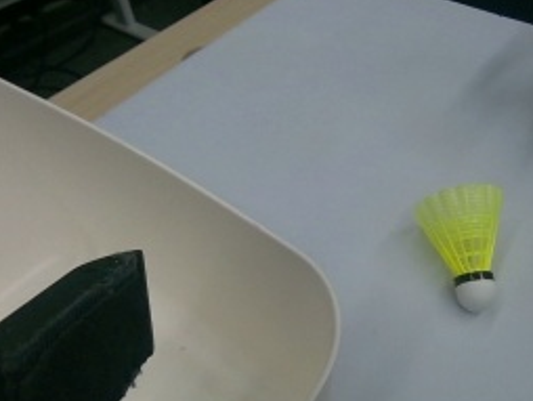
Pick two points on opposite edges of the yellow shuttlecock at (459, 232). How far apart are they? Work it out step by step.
Physical size: about 7.9 cm
Endpoints: (459, 185), (459, 303)
Apparent size = 303 - 185 = 118 px
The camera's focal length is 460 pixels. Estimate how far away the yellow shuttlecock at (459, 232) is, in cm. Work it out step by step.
Depth = focal length * physical size / apparent size = 460 * 7.9 / 118 = 30.8 cm
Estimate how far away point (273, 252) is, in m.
0.172
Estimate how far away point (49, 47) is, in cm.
183.0
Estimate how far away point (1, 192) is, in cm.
27.6
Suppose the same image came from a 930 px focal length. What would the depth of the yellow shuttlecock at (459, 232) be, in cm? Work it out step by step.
Depth = focal length * physical size / apparent size = 930 * 7.9 / 118 = 62.3 cm
